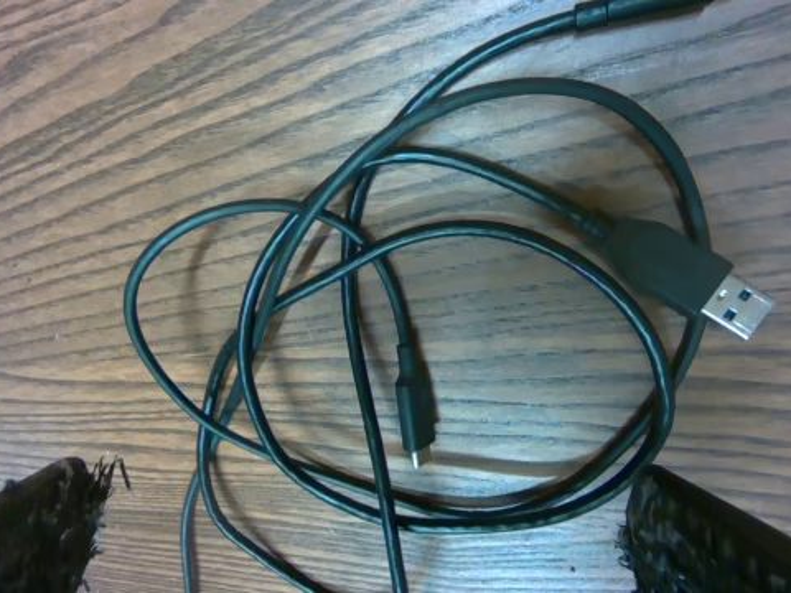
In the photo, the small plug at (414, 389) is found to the right of the gripper.
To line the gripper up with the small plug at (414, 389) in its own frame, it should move 1.4 centimetres to the right and 3.0 centimetres down.
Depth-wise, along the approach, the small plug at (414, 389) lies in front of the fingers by 7.4 centimetres.
